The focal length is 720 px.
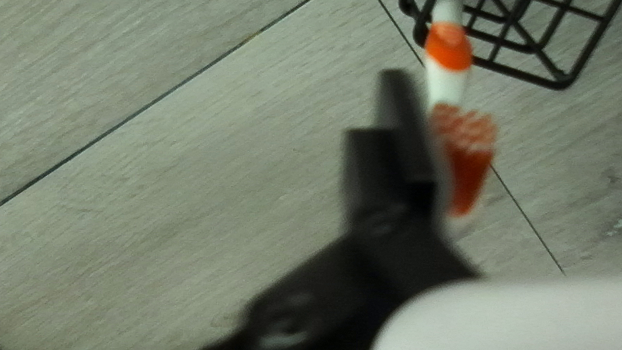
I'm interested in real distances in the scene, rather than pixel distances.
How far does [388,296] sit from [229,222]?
0.986 ft

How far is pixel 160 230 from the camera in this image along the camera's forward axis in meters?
0.400

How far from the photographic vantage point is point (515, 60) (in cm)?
35.6

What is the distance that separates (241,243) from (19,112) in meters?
0.138

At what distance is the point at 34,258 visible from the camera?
40.5 centimetres

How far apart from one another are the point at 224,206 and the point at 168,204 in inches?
1.18

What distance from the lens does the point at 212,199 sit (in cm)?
39.1

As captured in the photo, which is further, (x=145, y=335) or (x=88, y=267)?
(x=145, y=335)

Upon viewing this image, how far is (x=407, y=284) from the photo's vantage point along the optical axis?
0.103 metres

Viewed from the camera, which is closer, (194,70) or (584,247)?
(194,70)

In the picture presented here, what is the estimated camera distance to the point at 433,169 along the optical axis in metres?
0.122

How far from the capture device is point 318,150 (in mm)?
377

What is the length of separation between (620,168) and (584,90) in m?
0.056

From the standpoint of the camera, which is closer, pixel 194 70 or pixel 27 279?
pixel 194 70

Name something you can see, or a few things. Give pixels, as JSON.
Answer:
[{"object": "white-and-orange toothbrush", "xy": [448, 60]}, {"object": "wire holder", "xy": [567, 33]}]

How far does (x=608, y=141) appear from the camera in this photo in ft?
1.269

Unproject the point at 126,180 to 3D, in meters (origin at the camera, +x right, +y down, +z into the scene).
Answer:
(-0.097, 0.003, 0.380)

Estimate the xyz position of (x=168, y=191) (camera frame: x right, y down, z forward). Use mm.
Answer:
(-76, 8, 385)
